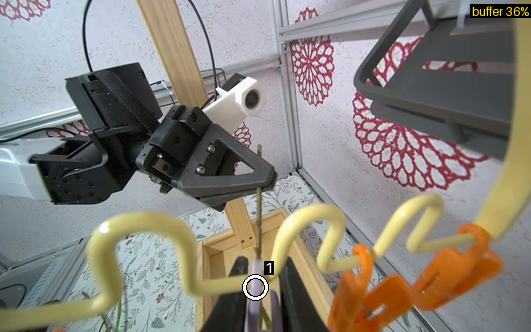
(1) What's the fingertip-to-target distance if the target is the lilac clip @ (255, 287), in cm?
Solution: 2.8
